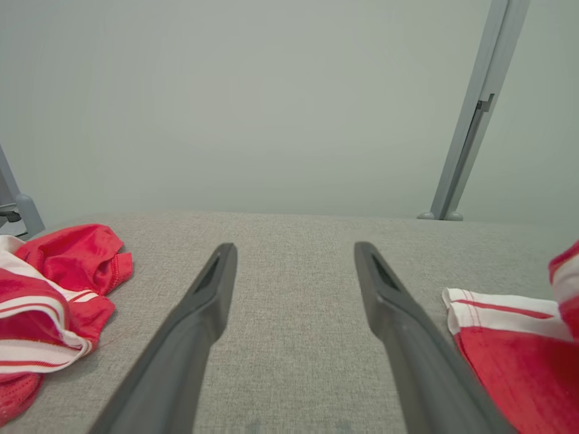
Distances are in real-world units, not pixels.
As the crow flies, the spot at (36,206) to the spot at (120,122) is 33.6 centimeters.
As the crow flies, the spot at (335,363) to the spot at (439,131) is 56.3 centimeters.
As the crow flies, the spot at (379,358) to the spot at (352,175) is 50.1 centimeters.
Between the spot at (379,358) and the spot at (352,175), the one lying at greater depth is the spot at (352,175).
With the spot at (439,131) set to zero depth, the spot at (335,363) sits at -40.9 centimeters.
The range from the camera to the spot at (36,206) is 72.4 centimeters.
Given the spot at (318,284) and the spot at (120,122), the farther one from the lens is the spot at (120,122).
